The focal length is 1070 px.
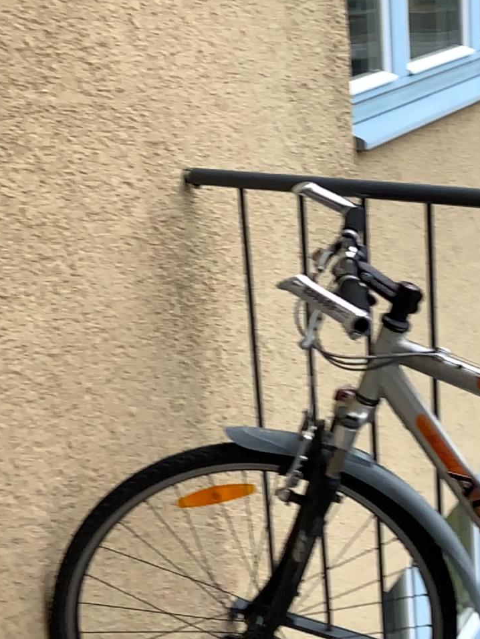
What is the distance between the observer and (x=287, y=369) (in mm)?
2437

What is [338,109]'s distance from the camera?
2546 mm

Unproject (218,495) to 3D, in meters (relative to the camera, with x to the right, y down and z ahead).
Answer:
(-0.04, 0.29, 1.80)

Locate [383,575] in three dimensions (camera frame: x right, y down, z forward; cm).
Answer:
(41, 72, 304)

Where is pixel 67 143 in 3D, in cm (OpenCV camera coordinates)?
(-29, -29, 178)

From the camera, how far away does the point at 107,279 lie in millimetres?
1916

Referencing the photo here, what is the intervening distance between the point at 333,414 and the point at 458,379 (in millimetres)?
241

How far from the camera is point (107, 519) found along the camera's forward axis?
73.4 inches

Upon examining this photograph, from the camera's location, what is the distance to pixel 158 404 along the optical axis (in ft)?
6.87

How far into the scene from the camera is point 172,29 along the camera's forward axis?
77.8 inches

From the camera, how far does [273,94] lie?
7.53ft

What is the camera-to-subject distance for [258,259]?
2.42 m

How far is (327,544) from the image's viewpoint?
2.90 metres
